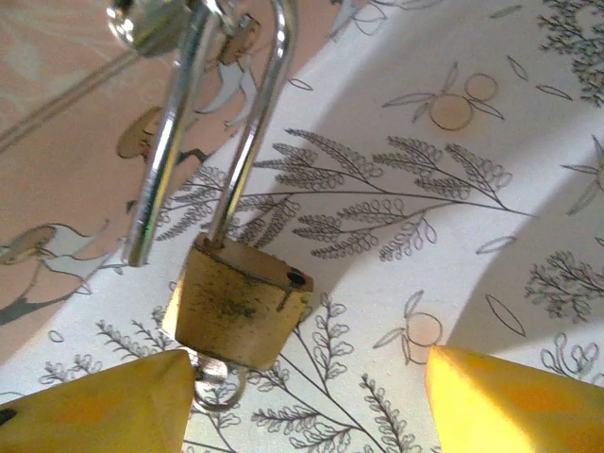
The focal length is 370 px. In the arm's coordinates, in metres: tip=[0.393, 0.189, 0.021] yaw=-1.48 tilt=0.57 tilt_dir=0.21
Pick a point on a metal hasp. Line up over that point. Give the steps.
Metal hasp: at (143, 24)
Where the gripper would land: (310, 361)
Offset right in the picture ≈ -0.017 m
Offset up in the picture ≈ 0.057 m
Picture right, in the arm's axes = (cos(yaw), sin(yaw)) = (cos(-1.48), sin(-1.48)) = (0.091, -0.996)
Picture up, in the arm's axes = (-sin(yaw), cos(yaw)) = (0.996, 0.091)
Move = offset right * picture right + offset up * picture up = -0.017 * (0.091, -0.996) + 0.057 * (0.996, 0.091) = (0.055, 0.022) m
New position = tip + move = (0.393, 0.189) + (0.055, 0.022) = (0.448, 0.211) m
Distance to move = sqrt(0.055^2 + 0.022^2) = 0.059 m
Lined up already (within 0.02 m)? 0.059 >= 0.02, so no
